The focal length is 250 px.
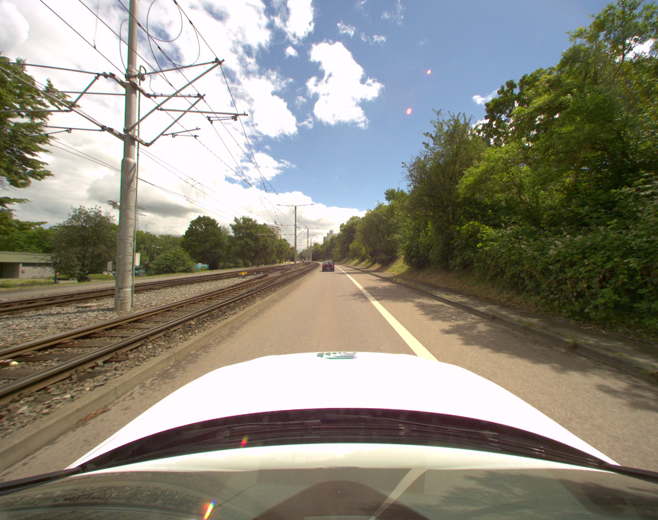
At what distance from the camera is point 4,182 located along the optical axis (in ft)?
41.3

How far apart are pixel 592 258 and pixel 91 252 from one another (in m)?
36.6

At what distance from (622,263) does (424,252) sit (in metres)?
11.5

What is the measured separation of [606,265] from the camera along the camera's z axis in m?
4.73

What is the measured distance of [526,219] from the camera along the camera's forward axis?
8.68m

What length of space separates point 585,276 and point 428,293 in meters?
5.34

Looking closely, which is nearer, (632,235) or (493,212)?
(632,235)

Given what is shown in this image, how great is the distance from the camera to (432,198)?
12.9 meters

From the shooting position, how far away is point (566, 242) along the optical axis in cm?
564

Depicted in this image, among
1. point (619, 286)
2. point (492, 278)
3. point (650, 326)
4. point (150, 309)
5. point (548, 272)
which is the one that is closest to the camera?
point (650, 326)

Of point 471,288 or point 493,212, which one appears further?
point 493,212

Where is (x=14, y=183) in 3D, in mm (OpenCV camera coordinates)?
(-15909, -3668, 12278)

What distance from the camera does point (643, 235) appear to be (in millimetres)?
4350

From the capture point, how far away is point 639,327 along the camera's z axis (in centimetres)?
435

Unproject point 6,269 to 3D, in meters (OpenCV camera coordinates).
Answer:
(-55.82, 1.75, 41.99)

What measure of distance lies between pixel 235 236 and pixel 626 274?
2122 inches

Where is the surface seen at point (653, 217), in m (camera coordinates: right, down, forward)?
(5.87, -0.74, 4.52)

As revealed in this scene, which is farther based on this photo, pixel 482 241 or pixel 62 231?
pixel 62 231

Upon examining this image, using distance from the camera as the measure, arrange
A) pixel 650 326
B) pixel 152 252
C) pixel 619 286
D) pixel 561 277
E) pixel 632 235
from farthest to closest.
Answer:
pixel 152 252, pixel 561 277, pixel 632 235, pixel 619 286, pixel 650 326

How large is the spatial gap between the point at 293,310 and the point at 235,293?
532cm

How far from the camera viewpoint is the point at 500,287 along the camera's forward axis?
857 cm

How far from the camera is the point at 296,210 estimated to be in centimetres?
4204

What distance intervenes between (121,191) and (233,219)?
46.1m
